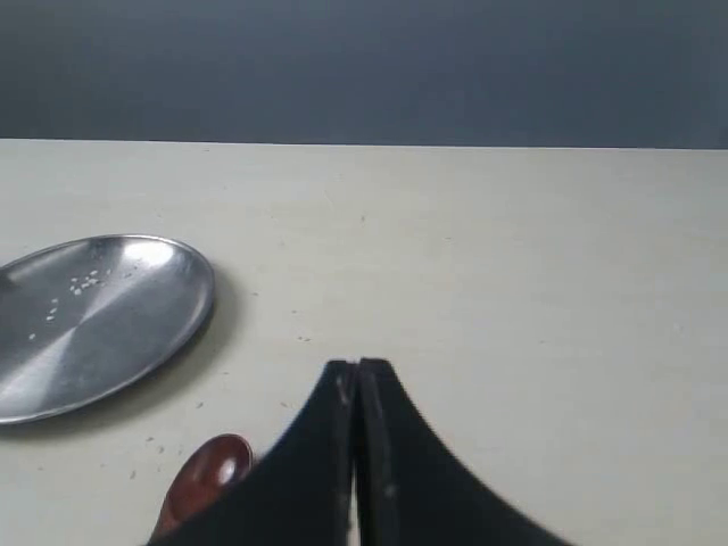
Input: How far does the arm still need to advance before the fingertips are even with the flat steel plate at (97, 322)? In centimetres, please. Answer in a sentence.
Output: Only counting the approach direction, the flat steel plate at (97, 322) is forward of the fingertip plane by 27.0cm.
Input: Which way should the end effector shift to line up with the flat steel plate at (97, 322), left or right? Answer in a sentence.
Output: Compared with the jaws, the flat steel plate at (97, 322) is off to the left.
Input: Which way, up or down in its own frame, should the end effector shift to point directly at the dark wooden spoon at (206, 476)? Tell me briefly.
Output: Shift down.
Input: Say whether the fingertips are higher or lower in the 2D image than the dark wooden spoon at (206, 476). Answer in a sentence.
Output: The fingertips are higher in the 2D image.
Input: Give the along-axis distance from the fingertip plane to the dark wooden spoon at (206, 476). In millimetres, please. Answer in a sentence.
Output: In the gripper's forward direction, the gap from the tips to the dark wooden spoon at (206, 476) measures 129mm.
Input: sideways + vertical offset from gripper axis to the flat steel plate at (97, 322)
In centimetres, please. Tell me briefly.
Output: The gripper should go 19.1cm left and 12.3cm down.
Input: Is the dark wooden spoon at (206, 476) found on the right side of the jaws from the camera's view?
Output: nope
